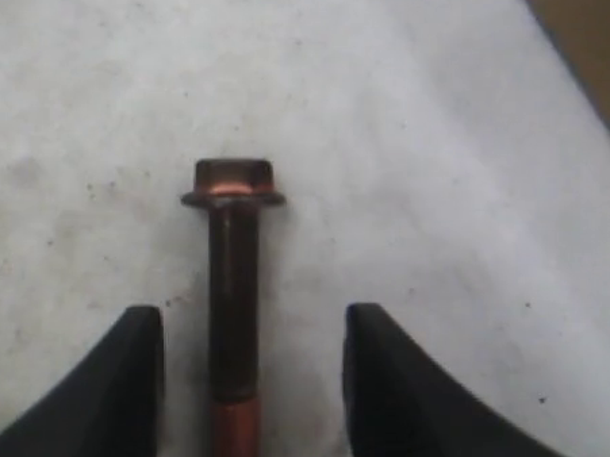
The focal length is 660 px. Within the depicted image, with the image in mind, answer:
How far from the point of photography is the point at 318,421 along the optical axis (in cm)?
14.2

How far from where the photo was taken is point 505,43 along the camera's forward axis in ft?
0.489

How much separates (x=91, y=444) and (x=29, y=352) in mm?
63

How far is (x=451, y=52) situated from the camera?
14.7cm

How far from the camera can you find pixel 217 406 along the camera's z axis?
12.5 centimetres

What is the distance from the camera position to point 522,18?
0.150 meters

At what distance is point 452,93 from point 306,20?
0.036 m

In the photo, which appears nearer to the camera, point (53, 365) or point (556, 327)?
point (53, 365)

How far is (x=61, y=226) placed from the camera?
0.426 ft

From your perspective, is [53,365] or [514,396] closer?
[53,365]

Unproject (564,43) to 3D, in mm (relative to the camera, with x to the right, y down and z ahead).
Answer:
(57, -41, 148)

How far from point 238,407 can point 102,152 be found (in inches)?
2.22

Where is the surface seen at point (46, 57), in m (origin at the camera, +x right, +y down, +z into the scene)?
(-0.052, -0.034, 0.128)

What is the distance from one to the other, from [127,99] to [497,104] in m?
0.081

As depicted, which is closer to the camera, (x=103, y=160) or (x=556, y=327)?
(x=103, y=160)

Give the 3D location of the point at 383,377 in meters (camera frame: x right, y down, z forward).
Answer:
(0.011, 0.021, 0.097)

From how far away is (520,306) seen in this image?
5.95 inches

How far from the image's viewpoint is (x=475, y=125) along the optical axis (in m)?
0.148

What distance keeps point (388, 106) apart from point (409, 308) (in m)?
0.044

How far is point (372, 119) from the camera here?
0.143 m

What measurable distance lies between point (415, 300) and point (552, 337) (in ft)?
0.105
